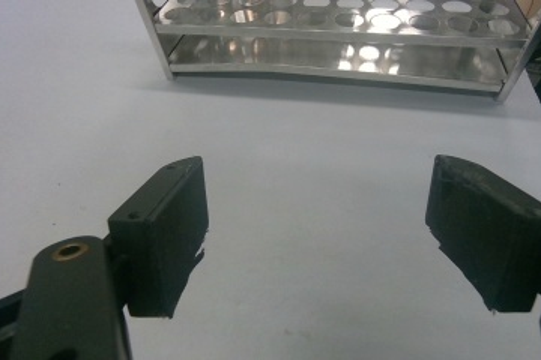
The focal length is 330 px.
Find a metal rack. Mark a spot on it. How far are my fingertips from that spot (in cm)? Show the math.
Where the fingertips would meet: pixel (319, 205), depth: about 11.2 cm
Metal rack: pixel (454, 44), depth: about 19.3 cm
Forward = object depth - fingertip depth = 19.3 - 11.2 = 8.1 cm
Right of the fingertips: about 8.7 cm
Down from the fingertips: about -9.0 cm
Straight-line distance = sqrt(forward^2 + right^2 + down^2) = sqrt(8.1^2 + 8.7^2 + (-9.0)^2) = 14.9 cm
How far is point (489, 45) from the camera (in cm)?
19.1
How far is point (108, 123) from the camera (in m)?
0.219
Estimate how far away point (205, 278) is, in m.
0.151
